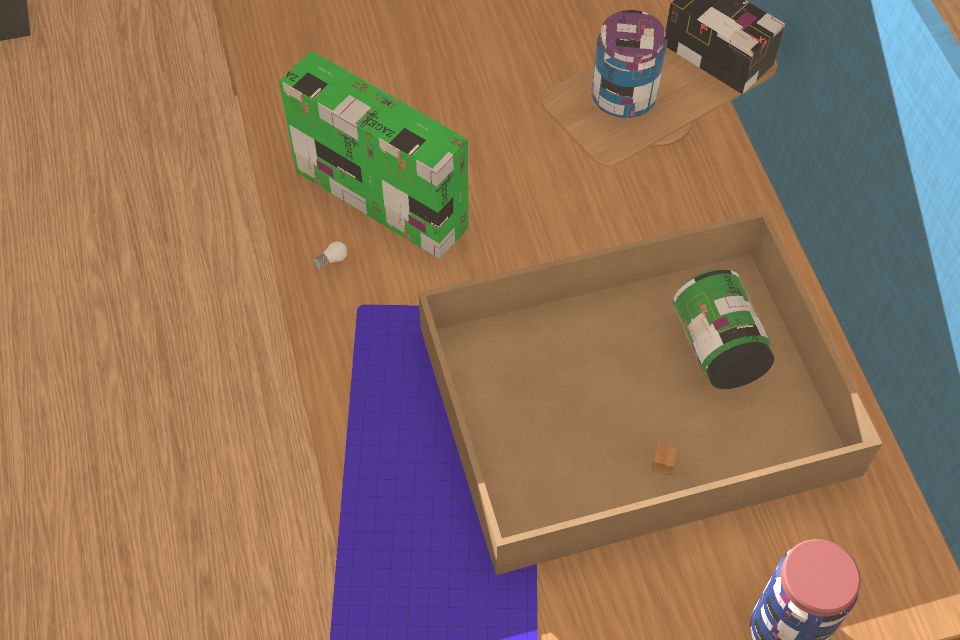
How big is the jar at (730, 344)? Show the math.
Real span ≈ 12.8 cm
Endpoints: (697, 274), (748, 382)
Span in the image = √((748 − 697)² + (382 − 274)²) = 119 px
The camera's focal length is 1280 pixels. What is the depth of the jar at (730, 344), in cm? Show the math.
Distance from the camera = focal length × real span ÷ span in the image = 1280 × 12.8 ÷ 119 = 137.7 cm
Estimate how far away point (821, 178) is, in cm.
154.8
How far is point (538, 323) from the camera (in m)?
1.44
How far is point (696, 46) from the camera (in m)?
1.54
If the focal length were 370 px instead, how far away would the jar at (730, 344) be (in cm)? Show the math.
Distance from the camera = focal length × real span ÷ span in the image = 370 × 12.8 ÷ 119 = 39.8 cm
